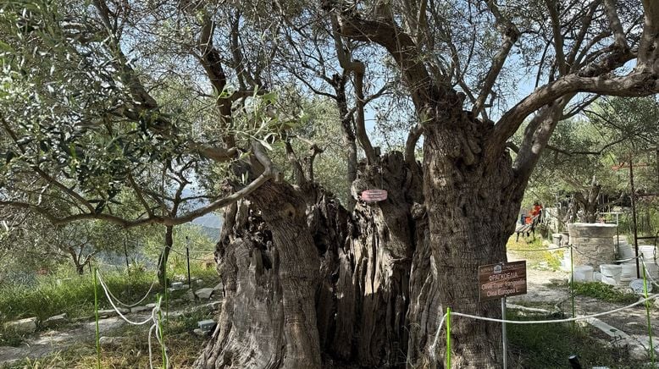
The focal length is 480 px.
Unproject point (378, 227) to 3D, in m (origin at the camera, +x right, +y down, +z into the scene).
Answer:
(0.55, 0.48, 5.34)

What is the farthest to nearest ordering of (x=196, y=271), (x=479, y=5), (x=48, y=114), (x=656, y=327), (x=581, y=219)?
1. (x=581, y=219)
2. (x=196, y=271)
3. (x=656, y=327)
4. (x=479, y=5)
5. (x=48, y=114)

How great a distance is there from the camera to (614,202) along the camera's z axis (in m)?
16.2

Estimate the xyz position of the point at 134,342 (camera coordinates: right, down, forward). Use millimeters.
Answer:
(-2454, 1986, 5992)

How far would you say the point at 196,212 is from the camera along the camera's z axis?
316 cm

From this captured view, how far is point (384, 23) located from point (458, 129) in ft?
3.36

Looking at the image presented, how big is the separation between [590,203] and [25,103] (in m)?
14.6

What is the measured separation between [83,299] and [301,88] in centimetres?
610

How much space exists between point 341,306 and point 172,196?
18.2ft

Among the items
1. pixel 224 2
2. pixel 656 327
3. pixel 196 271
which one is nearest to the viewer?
pixel 224 2

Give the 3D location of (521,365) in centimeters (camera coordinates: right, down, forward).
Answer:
(185, 175, 461)

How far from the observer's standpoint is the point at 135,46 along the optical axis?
13.0 feet

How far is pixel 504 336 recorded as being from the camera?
3.68 metres

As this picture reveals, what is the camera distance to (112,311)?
8.52 m

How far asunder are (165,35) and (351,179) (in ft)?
12.4

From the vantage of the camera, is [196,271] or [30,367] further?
[196,271]

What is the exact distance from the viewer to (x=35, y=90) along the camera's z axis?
7.39ft

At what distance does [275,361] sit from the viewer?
4.64 meters

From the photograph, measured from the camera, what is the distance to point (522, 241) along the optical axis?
59.0 feet

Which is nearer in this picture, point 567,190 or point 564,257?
point 564,257

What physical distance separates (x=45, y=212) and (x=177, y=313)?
221 inches

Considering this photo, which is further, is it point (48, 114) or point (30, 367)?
point (30, 367)

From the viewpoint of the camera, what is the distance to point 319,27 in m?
4.16
